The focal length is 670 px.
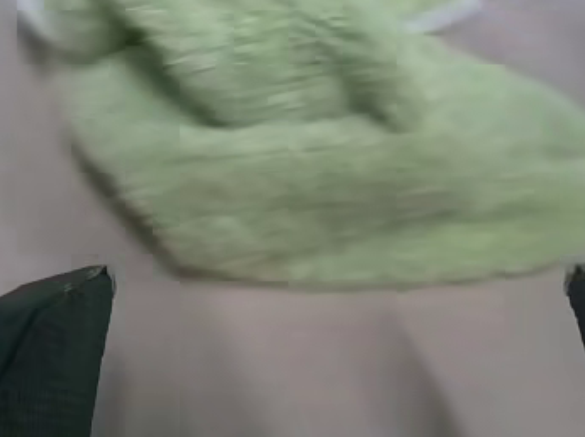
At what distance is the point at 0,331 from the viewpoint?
71 mm

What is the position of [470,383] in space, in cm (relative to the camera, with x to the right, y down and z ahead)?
(4.2, 3.9, 15.5)

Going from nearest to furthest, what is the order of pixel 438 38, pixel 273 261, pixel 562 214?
pixel 273 261 → pixel 562 214 → pixel 438 38

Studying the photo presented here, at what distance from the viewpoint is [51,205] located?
6.41 inches

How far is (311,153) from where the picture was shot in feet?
0.46

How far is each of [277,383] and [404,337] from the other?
35 mm

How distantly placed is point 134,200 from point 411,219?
0.07 meters

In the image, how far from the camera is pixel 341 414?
0.14 metres

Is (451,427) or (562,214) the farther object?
(562,214)

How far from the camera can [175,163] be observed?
14.5cm

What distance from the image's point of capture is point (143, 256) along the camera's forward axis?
15.8 centimetres

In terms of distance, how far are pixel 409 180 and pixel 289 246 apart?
32 mm

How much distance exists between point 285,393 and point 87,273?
2.43 inches

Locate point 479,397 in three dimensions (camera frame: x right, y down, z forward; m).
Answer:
(0.043, 0.042, 0.153)

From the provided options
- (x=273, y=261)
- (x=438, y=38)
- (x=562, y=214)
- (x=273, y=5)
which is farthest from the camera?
(x=438, y=38)

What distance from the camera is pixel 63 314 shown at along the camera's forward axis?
0.08 m

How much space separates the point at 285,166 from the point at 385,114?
0.92 inches

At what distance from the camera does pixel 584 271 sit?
0.323 feet

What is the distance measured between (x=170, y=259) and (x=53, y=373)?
83 millimetres

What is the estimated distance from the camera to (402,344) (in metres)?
0.16

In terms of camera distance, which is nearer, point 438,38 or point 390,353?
point 390,353

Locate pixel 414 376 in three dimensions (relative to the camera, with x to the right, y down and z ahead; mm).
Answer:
(28, 37, 154)

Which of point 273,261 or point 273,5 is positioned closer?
point 273,5
